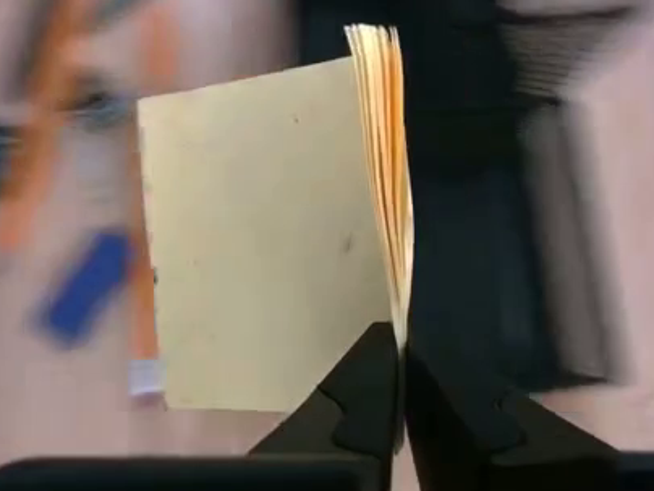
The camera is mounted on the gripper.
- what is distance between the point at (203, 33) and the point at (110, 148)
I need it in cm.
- About 6.7 cm.
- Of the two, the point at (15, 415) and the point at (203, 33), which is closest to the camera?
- The point at (15, 415).
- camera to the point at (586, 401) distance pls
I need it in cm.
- About 21.4 cm.
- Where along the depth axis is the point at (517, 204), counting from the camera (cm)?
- About 22.6 cm.
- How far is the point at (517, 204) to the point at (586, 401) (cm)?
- About 8.8 cm.
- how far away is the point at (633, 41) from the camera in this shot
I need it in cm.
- About 24.5 cm.
